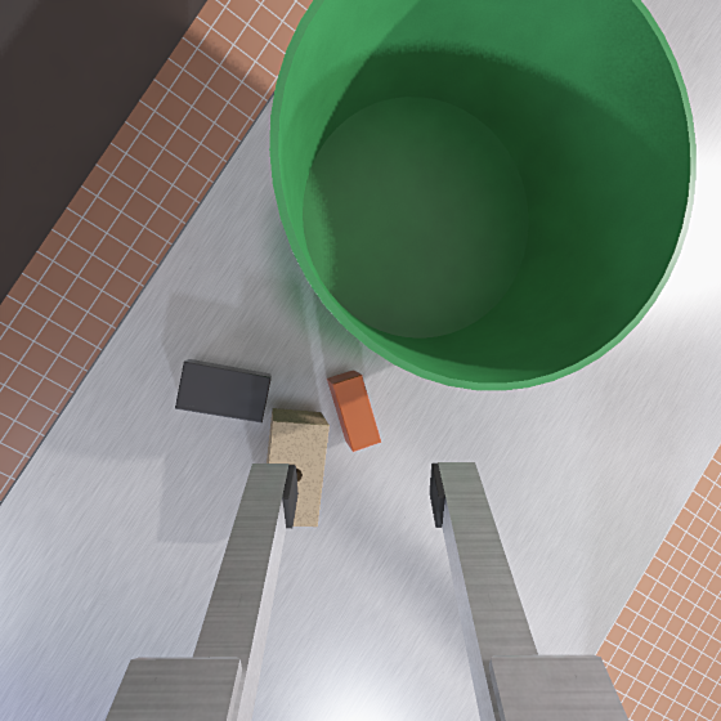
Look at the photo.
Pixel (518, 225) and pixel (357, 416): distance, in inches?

About 8 inches.

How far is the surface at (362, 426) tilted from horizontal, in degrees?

About 0°.

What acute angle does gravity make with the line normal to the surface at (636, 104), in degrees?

About 82°.

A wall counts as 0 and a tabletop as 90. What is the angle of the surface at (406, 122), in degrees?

About 90°.

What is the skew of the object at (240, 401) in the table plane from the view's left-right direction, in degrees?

About 12°.

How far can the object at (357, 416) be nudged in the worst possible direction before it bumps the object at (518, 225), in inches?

About 1 inch.

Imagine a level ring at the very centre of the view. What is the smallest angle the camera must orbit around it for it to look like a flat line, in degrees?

About 78°.

